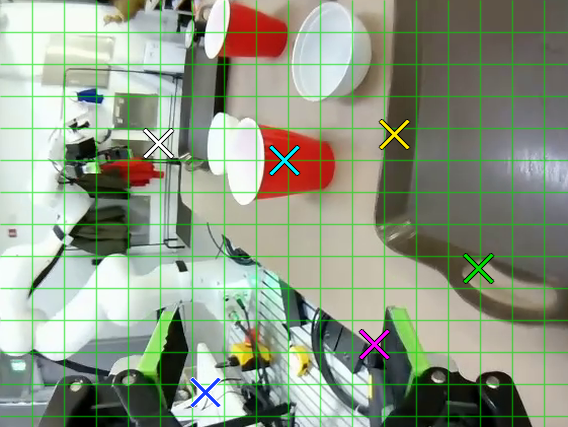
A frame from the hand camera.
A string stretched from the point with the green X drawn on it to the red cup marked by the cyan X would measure 0.224m.
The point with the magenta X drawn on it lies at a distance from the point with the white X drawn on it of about 4.261m.
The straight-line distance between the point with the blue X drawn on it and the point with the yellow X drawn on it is 1.131m.
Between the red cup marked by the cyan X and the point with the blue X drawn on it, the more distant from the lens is the point with the blue X drawn on it.
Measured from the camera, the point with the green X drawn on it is 0.270m away.
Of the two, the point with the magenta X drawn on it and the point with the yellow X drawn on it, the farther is the point with the magenta X drawn on it.
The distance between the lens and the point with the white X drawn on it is 4.202m.
